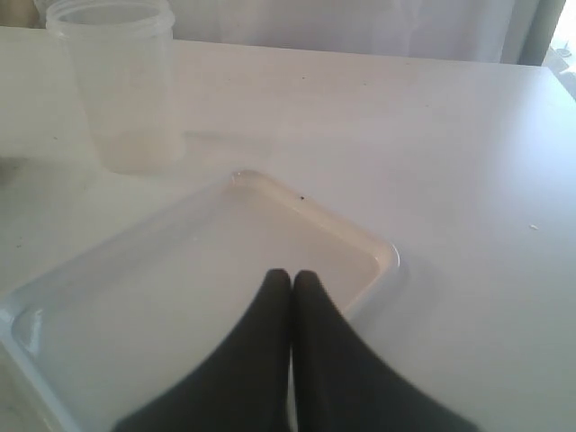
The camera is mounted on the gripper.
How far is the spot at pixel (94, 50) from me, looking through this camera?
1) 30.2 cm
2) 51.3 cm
1

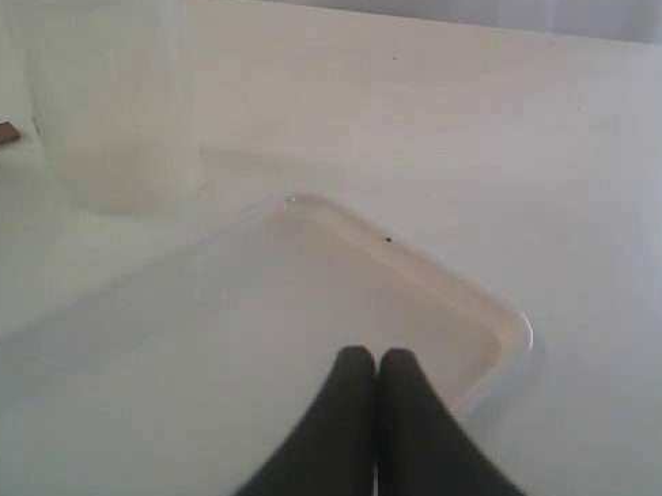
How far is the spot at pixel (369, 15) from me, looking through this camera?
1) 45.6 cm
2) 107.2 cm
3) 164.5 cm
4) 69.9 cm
4

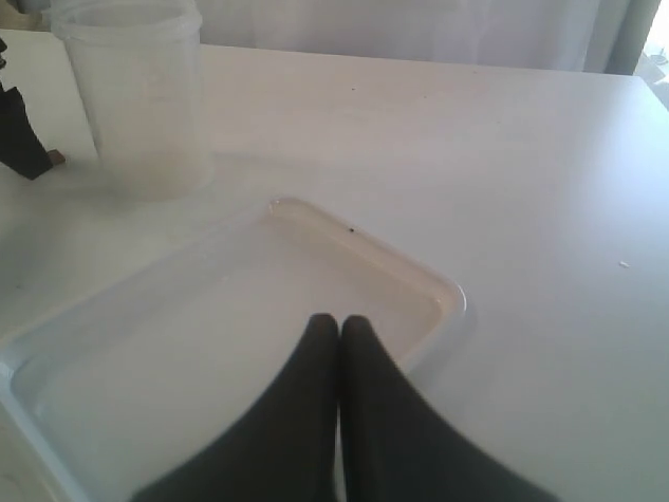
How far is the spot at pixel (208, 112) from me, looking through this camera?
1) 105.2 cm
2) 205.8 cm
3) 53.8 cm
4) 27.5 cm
3

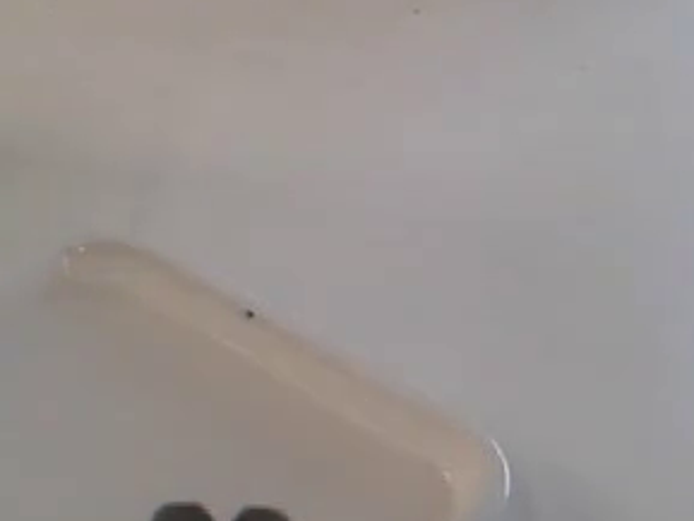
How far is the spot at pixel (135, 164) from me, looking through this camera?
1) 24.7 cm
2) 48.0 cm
2

